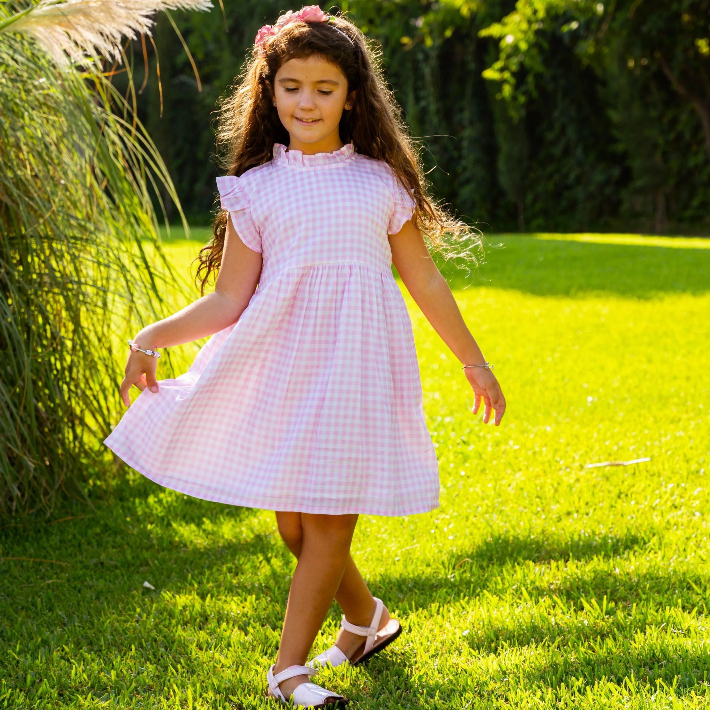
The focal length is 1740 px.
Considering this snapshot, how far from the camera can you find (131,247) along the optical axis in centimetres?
627

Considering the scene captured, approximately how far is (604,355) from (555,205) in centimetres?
2811

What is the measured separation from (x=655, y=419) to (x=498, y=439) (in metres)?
0.84

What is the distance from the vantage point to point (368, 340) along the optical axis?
3709mm

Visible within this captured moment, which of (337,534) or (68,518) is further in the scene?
(68,518)

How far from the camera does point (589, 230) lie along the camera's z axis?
124 feet

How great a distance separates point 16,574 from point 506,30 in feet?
76.1

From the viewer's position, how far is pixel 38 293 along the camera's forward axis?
18.7ft

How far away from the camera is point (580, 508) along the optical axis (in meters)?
6.15

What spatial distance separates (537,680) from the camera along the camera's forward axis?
3.82 metres

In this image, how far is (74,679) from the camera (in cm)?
403

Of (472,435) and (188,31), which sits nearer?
(472,435)

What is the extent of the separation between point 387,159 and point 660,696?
55.8 inches

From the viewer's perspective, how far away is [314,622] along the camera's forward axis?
377cm

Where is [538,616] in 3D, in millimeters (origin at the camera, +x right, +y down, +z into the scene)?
(472, 672, 4480)

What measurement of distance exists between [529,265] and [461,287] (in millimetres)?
2126

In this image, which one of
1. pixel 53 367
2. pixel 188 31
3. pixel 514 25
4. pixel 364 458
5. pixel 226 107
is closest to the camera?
pixel 364 458

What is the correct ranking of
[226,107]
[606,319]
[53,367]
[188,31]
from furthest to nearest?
[188,31] → [606,319] → [53,367] → [226,107]

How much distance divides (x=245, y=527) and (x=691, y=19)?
2763 centimetres

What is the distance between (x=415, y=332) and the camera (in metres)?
13.7

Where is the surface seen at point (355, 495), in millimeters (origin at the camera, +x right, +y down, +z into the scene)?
(2, 292, 3611)

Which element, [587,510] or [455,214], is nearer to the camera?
[455,214]

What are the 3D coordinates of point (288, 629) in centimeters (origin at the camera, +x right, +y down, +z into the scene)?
(-14, 60, 378)
